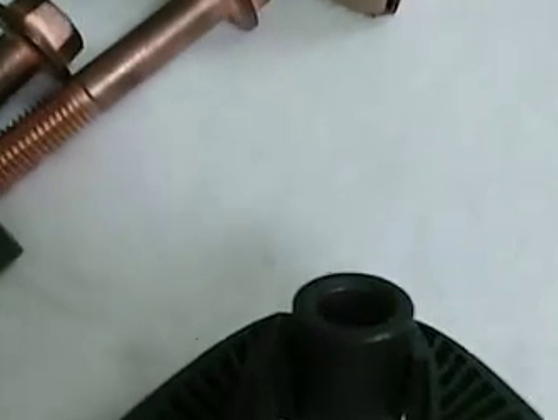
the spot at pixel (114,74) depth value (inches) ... 6.6
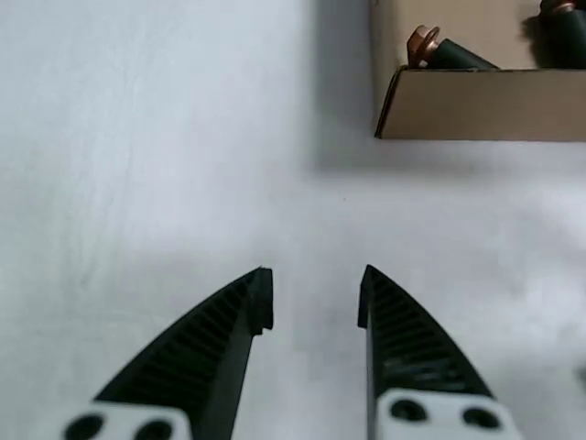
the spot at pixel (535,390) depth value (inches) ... 6.4
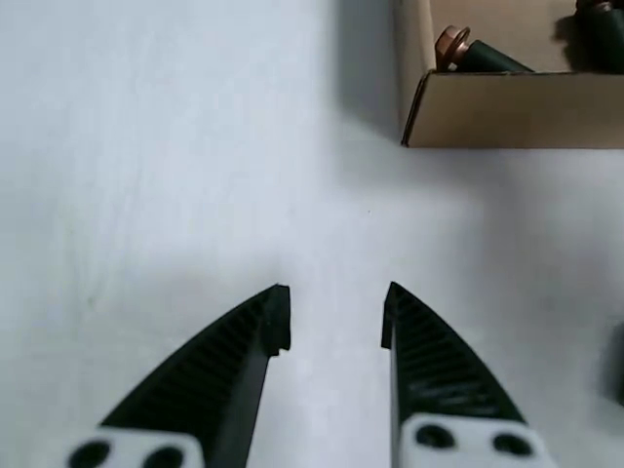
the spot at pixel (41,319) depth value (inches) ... 7.1
